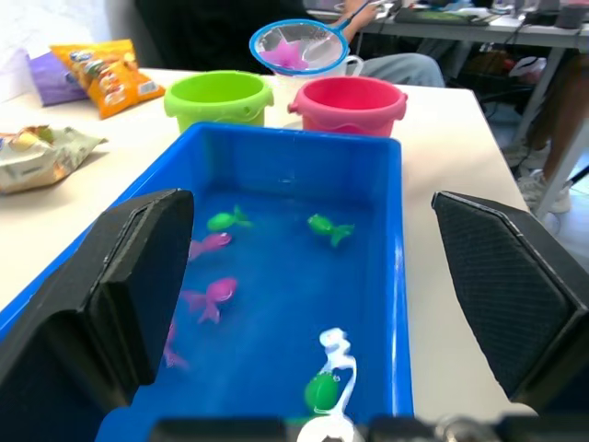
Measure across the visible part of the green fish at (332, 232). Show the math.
True size ≈ 3.3 cm
Edges: (309, 225), (345, 236)
Size in the image = sqrt((345 - 309)^2 + (236 - 225)^2) = 38 px
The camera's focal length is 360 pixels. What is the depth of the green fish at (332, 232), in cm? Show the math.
Distance = focal length * true size / size in the image = 360 * 3.3 / 38 = 31.3 cm
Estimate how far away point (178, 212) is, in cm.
8.3
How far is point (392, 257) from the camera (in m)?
0.210
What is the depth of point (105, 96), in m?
0.560
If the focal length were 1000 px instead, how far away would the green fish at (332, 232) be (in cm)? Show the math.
Distance = focal length * true size / size in the image = 1000 * 3.3 / 38 = 86.8 cm
